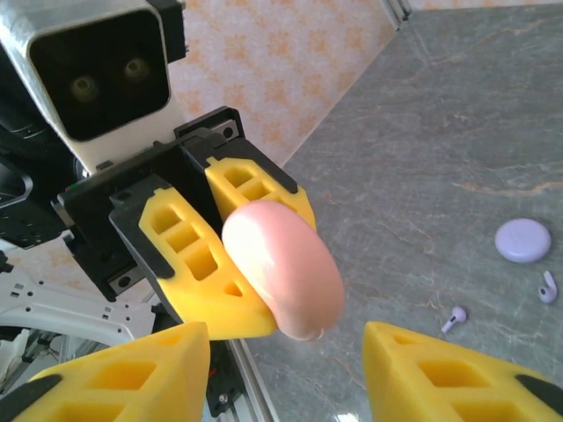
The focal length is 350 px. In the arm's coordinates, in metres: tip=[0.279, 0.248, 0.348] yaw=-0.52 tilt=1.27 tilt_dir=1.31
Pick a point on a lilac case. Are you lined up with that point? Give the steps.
Lilac case: at (522, 238)
Spot straight below the gripper: below the image
Error right in the image ≈ 0.071 m
Error up in the image ≈ 0.178 m
Image right, in the arm's axes = (cos(yaw), sin(yaw)) = (cos(-0.52), sin(-0.52)) = (0.868, -0.497)
Image up, in the arm's axes = (-sin(yaw), cos(yaw)) = (0.497, 0.868)
Move = error right × image right + error up × image up = 0.071 × (0.868, -0.497) + 0.178 × (0.497, 0.868) = (0.150, 0.119) m
New position = tip + move = (0.279, 0.248) + (0.150, 0.119) = (0.429, 0.367) m
Distance to move = √(0.150² + 0.119²) = 0.191 m
Lined up (within 0.02 m)? 0.191 ≥ 0.02, so no
